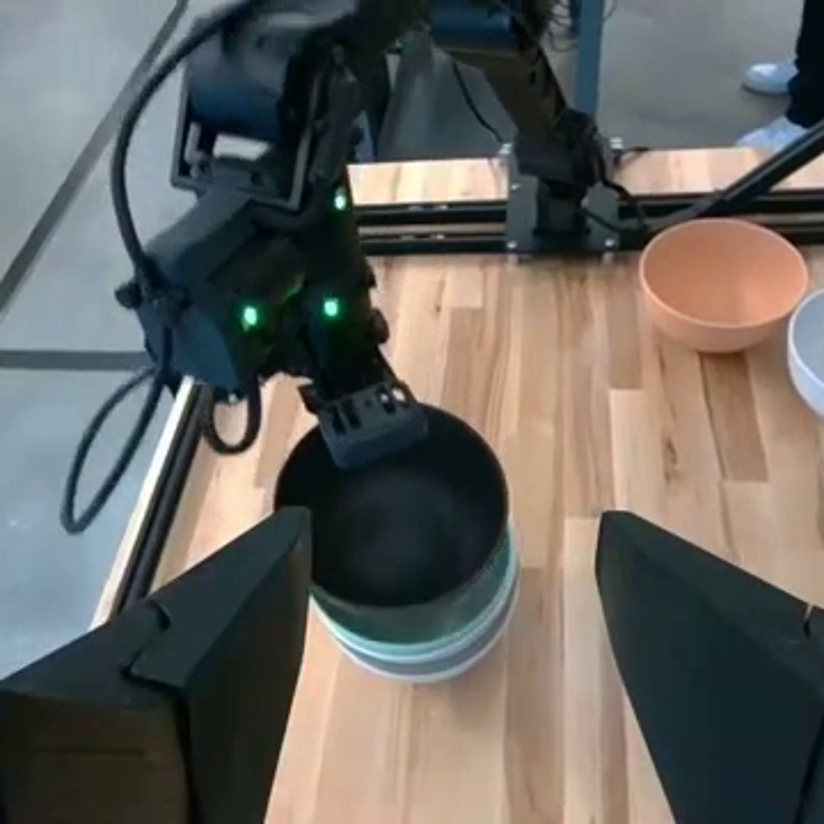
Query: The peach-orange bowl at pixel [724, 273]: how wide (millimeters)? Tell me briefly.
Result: Edge to edge, the peach-orange bowl at pixel [724, 273] spans 149mm.
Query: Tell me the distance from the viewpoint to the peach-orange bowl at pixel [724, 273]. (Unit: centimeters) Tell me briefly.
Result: The depth of the peach-orange bowl at pixel [724, 273] is 75.2cm.
